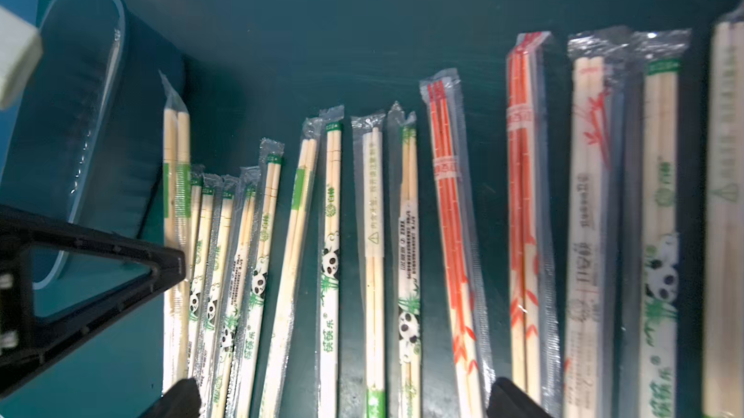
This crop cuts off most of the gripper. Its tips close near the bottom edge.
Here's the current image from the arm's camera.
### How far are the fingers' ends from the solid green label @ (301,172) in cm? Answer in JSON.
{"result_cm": 16.1}

